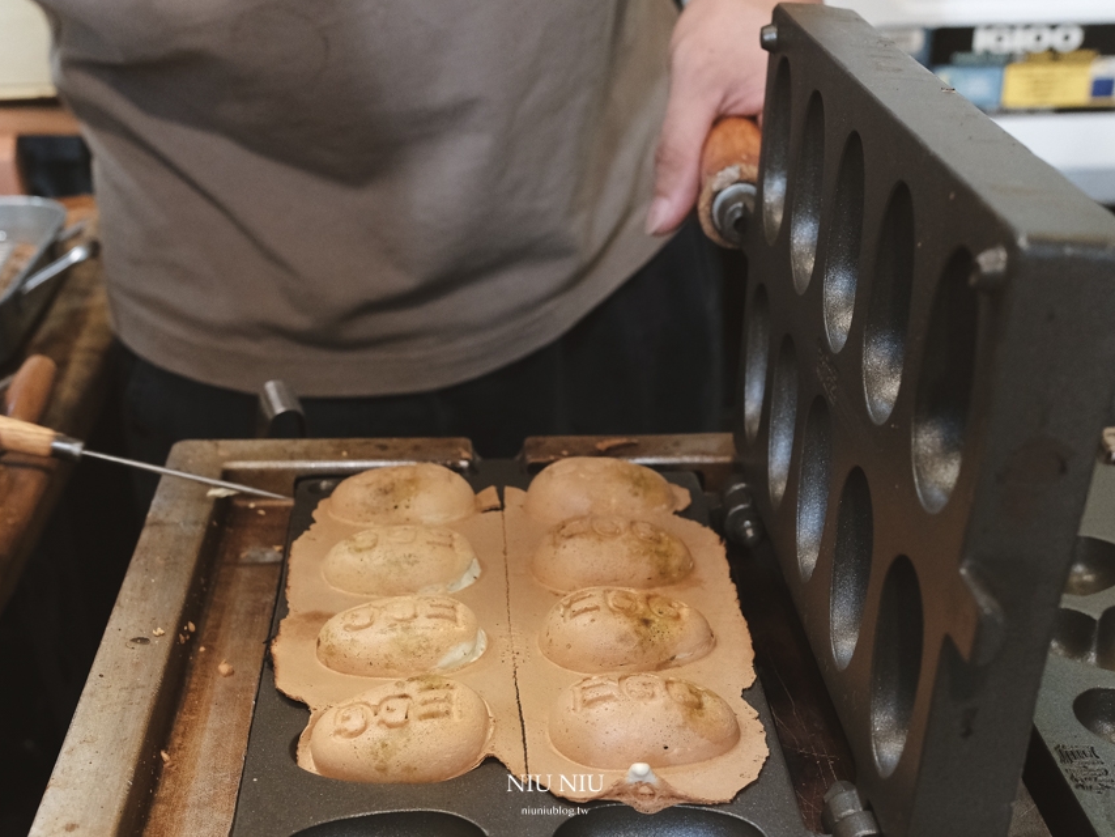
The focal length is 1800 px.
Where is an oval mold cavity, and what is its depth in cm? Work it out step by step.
Position in the image: (945, 385)
Opposite edges: (930, 510), (961, 247)
Size in the image = √((961 - 930)² + (510 - 247)²) = 265 px
Real size ≈ 8.7 cm
Depth = focal length · real size / size in the image = 1800 · 8.7 / 265 = 59.1 cm
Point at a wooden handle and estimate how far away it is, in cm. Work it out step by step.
Position in the image: (727, 165)
Opposite edges: (705, 233), (743, 118)
Size in the image = √((743 - 705)² + (233 - 118)²) = 121 px
Real size ≈ 5.3 cm
Depth = focal length · real size / size in the image = 1800 · 5.3 / 121 = 78.8 cm
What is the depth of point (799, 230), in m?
0.72
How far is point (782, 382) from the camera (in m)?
0.75
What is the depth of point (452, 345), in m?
0.99
